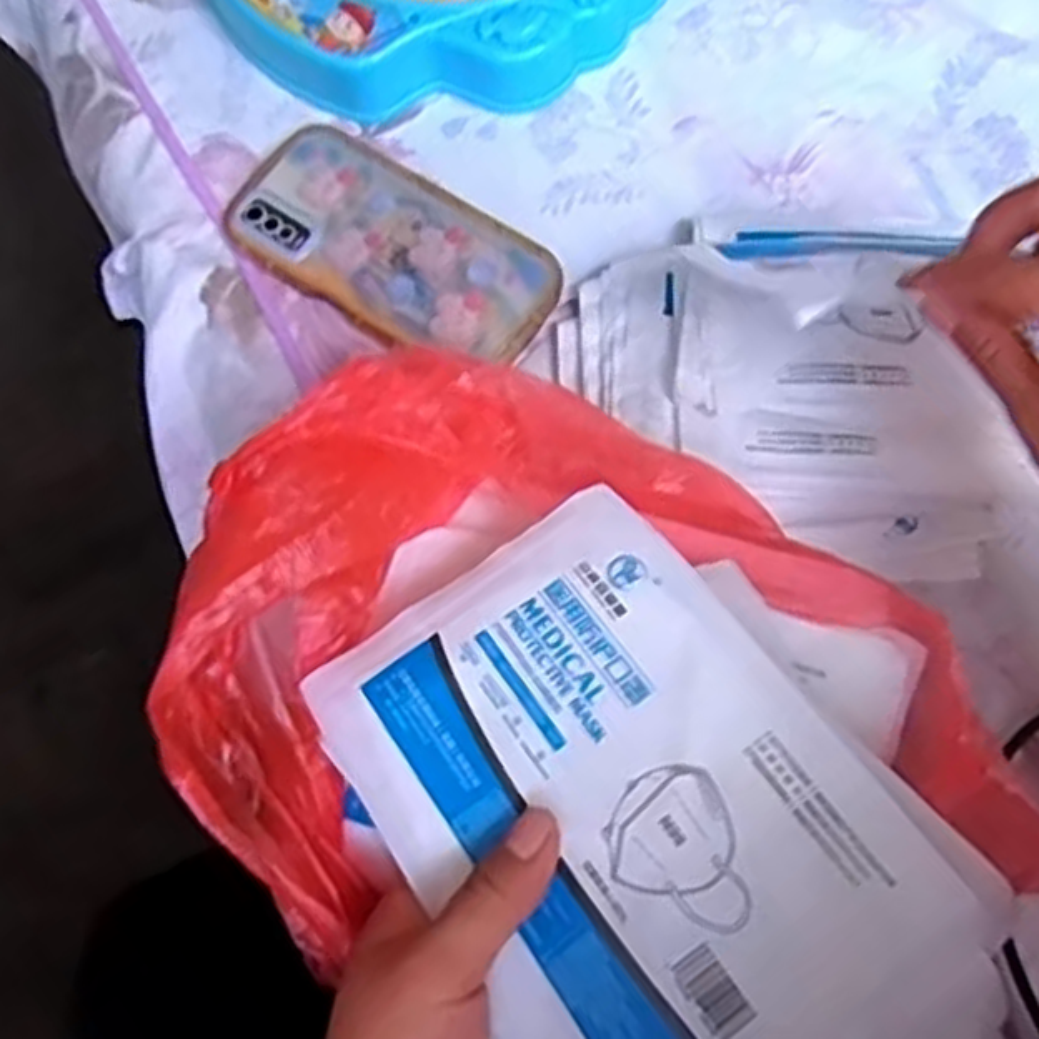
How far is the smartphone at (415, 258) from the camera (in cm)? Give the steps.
Edge pixels: (251, 172), (535, 338)
Actual size parallel to the image plane ≈ 16.3 cm
Size in the image = √((535 − 251)² + (338 − 172)²) = 329 px
Focal length ≈ 1100 px
Depth = focal length × actual size ÷ size in the image = 1100 × 16.3 ÷ 329 = 54.5 cm
